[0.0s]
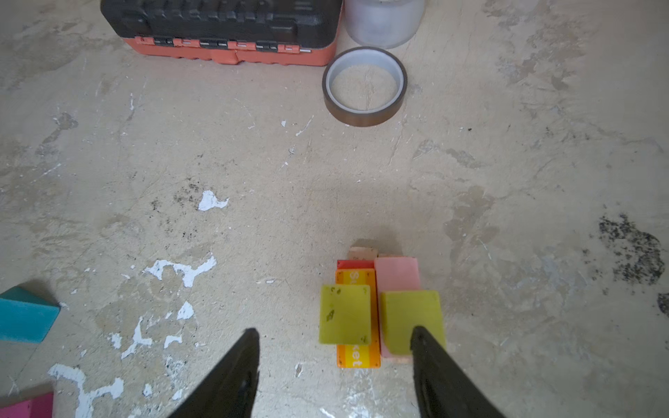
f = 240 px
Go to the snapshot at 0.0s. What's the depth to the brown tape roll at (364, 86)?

271 mm

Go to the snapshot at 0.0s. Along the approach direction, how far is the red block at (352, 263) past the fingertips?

84 mm

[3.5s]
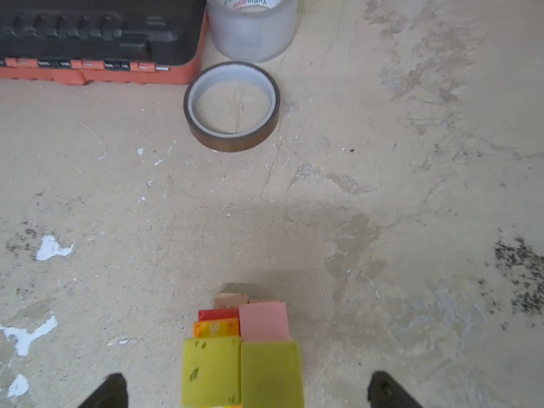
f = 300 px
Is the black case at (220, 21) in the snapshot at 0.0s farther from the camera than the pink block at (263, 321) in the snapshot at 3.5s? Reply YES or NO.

YES

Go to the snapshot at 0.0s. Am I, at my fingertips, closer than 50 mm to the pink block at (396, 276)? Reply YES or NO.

NO

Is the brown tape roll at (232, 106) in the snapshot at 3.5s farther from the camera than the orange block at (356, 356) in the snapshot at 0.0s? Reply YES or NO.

YES

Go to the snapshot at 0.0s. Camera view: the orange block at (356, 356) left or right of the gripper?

right

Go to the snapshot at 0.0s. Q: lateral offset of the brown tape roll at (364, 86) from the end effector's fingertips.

right 39 mm

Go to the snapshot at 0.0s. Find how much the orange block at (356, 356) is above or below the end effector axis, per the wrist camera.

down 62 mm

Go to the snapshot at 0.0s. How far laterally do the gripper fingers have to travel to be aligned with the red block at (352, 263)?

right 17 mm

